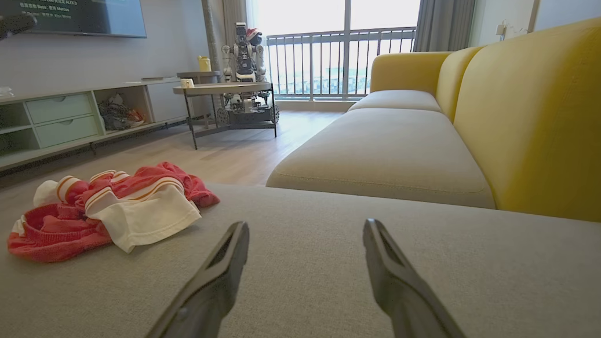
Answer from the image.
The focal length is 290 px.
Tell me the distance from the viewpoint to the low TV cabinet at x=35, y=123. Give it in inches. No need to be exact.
69 inches

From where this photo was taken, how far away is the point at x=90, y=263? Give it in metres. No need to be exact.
0.34 metres

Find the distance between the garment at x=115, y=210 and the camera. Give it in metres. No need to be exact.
0.37 metres

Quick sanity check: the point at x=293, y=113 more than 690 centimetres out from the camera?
No

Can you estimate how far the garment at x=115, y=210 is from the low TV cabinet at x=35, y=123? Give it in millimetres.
1998 millimetres

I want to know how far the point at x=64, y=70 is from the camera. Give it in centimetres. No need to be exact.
223 centimetres

